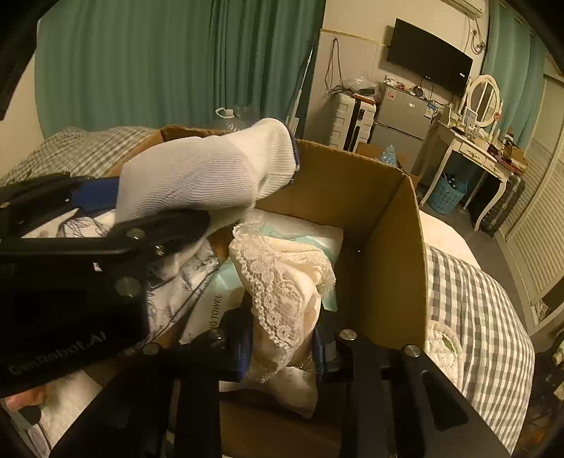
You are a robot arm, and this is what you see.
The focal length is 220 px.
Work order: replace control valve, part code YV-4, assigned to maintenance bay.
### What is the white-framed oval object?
A mirror

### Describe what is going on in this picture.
A black gripper holds a piece of light fabric over an open cardboard box containing other soft items, with more fabric in front of it on the left. The box sits on a checkered cover in a room with green curtains. Furniture and a dark screen on the wall are visible in the background.

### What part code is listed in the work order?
YV-4

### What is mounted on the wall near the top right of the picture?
A flat-screen TV

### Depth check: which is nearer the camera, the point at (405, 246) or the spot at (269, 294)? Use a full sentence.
From the camera's viewpoint, the closer of the point at (405, 246) and the spot at (269, 294) is the spot at (269, 294).

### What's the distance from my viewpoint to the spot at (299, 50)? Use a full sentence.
The distance between the lens and the spot at (299, 50) is 1336mm.

